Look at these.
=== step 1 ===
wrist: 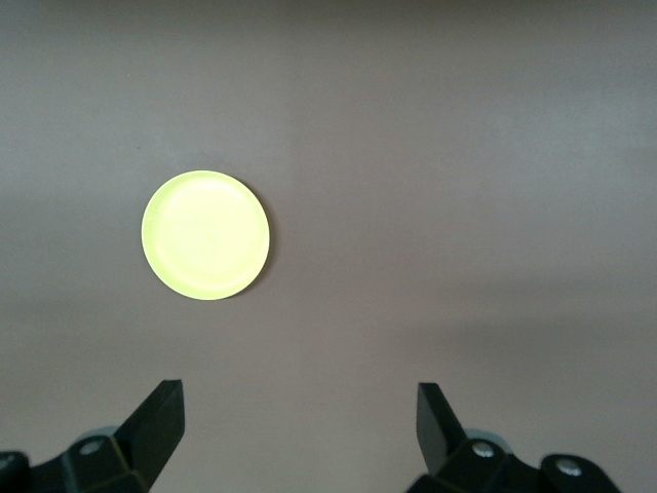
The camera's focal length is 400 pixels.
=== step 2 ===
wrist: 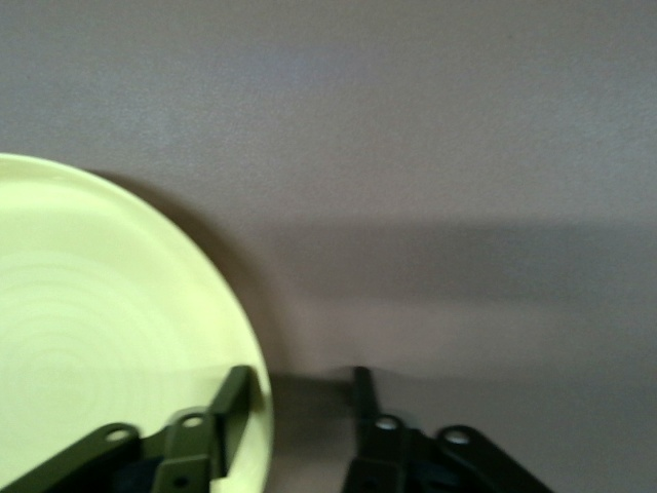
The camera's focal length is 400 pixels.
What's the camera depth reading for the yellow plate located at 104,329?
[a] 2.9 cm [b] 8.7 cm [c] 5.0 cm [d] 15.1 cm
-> [d]
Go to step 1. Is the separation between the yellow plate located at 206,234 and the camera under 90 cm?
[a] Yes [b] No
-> [a]
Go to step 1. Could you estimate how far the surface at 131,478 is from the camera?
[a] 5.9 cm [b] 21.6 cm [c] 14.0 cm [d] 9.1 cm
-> [d]
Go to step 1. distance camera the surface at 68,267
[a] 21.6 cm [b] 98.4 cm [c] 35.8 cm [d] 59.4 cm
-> [d]
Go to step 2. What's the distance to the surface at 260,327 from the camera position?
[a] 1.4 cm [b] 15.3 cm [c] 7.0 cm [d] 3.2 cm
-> [b]
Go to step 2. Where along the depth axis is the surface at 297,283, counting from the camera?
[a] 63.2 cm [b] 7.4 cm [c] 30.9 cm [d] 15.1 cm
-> [d]
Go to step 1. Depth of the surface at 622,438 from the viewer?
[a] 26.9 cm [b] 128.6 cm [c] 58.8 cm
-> [c]
